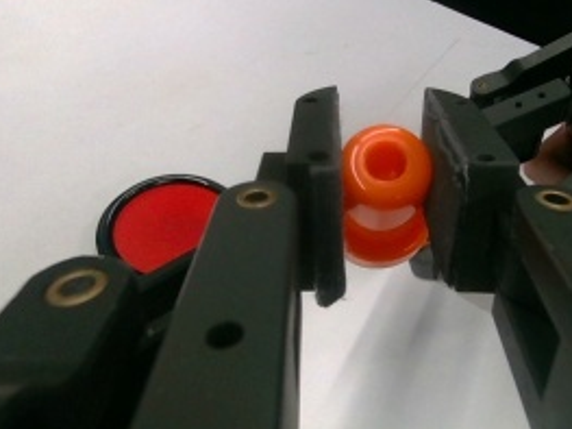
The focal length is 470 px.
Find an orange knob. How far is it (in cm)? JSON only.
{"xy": [383, 155], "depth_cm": 10.4}
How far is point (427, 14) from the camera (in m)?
0.477
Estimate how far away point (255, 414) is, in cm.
4.3
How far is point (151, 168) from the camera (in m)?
0.258
